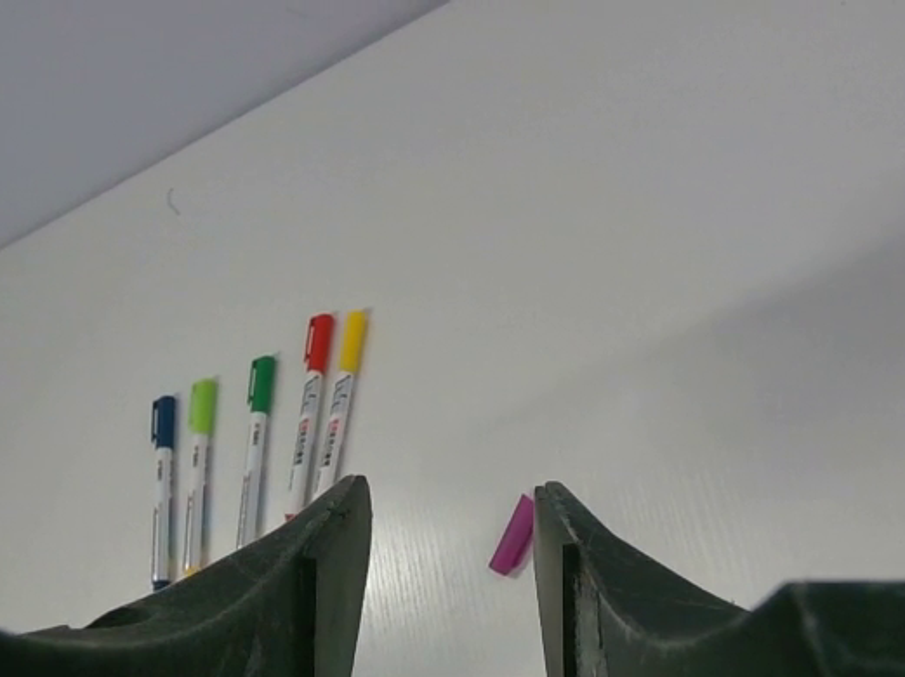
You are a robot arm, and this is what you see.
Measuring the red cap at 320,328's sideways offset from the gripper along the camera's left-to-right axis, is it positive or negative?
Negative.

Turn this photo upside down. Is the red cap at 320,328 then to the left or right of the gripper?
Right.

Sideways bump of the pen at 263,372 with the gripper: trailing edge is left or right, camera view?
Right.

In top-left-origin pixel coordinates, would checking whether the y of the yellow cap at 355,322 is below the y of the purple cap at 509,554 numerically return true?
Yes.

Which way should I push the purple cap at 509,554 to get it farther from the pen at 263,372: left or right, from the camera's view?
Right.

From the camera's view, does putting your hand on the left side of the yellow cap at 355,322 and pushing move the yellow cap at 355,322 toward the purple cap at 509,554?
Yes.

